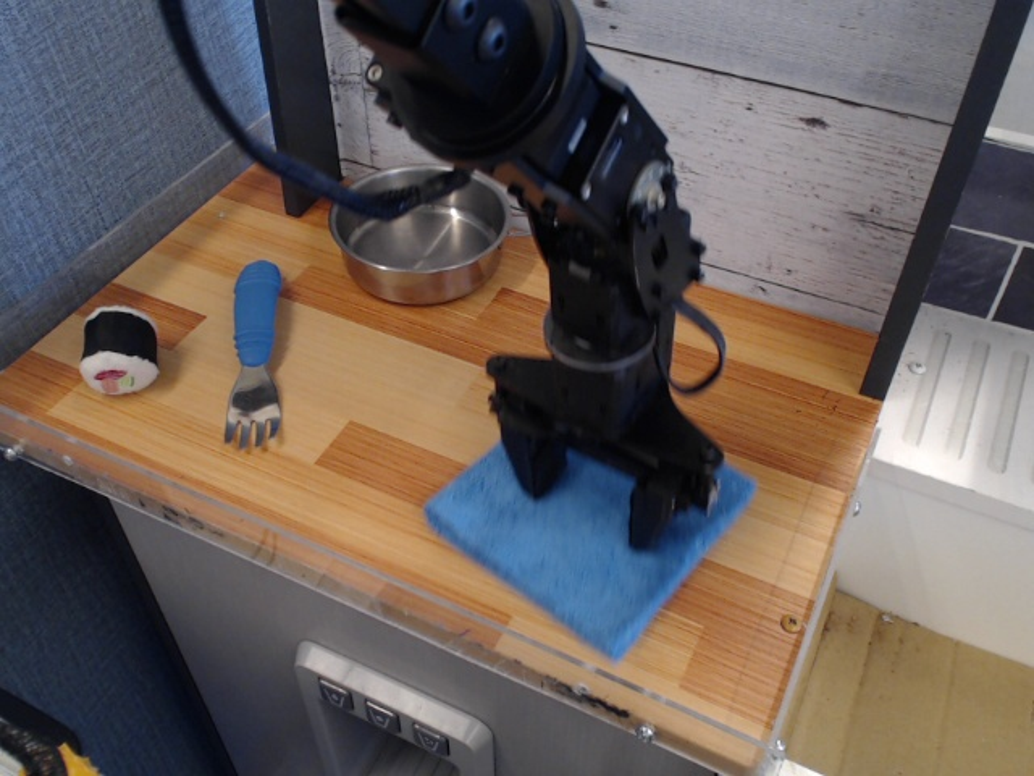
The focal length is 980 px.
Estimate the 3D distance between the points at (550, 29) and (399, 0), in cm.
4.3
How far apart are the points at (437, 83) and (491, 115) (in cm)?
1.4
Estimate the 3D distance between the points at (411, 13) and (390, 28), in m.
0.009
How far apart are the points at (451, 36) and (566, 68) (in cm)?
3.4
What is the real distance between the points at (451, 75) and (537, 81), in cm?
2.4
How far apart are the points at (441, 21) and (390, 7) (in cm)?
1.0
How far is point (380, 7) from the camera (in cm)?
19.0
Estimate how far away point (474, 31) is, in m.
0.198
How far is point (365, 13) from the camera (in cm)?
19.8
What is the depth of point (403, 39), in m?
0.193
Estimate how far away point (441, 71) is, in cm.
19.7
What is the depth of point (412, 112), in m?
0.227
